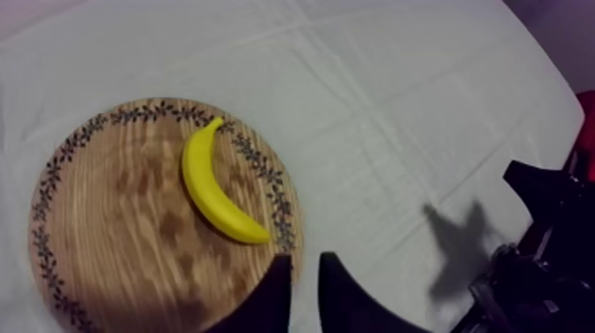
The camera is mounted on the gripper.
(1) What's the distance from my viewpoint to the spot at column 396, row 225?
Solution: about 16.8 in
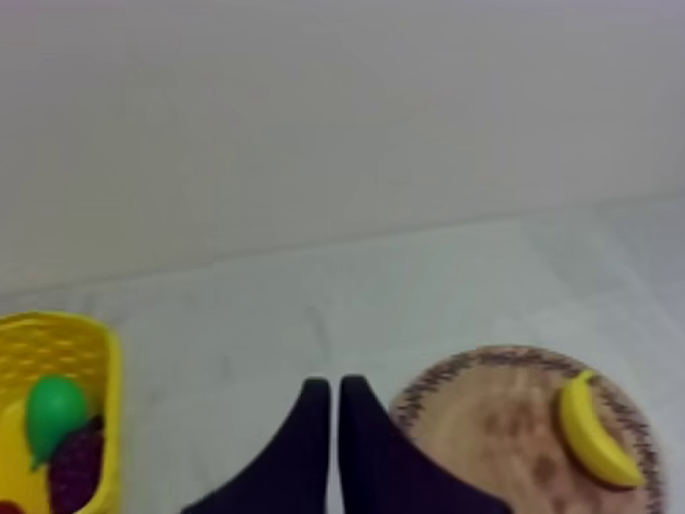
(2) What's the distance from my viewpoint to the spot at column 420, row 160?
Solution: about 26.5 in
